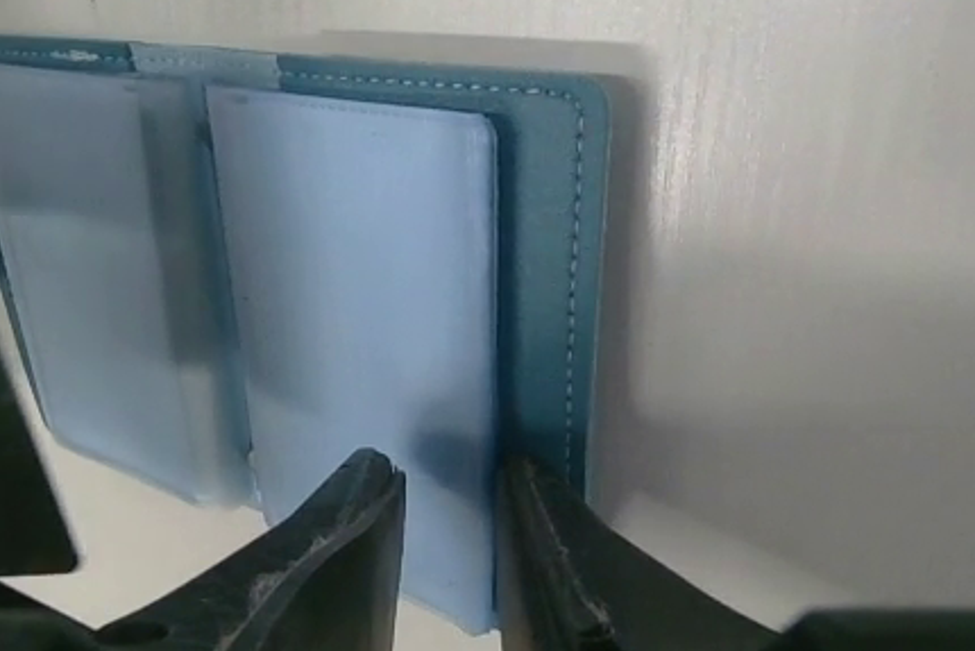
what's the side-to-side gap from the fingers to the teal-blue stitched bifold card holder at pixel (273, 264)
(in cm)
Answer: Something like 3.3 centimetres to the left.
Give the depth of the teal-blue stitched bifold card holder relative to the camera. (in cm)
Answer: Around 16.4 centimetres.
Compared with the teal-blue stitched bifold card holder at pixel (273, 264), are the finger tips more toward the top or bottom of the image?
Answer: The finger tips are nearer the bottom of the image than the teal-blue stitched bifold card holder at pixel (273, 264).
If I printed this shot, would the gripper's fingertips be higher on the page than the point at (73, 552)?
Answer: Yes.
